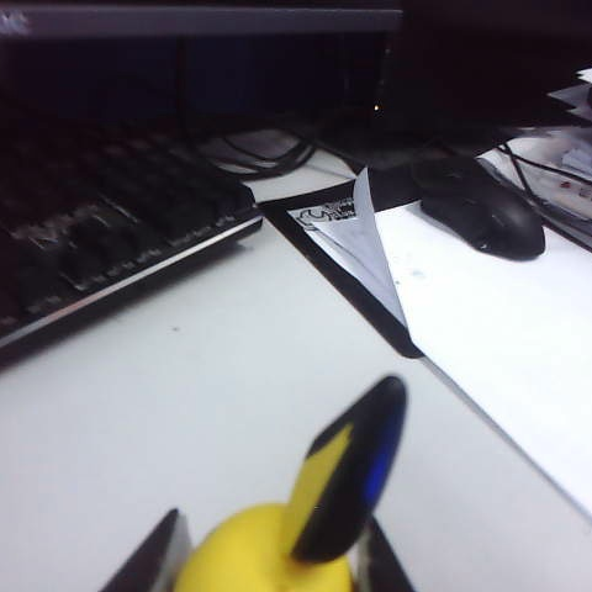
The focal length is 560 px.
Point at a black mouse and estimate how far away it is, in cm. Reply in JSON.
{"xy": [487, 221], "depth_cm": 44.4}
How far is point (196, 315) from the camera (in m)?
0.330
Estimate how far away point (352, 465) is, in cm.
6.7
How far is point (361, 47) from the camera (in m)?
0.510
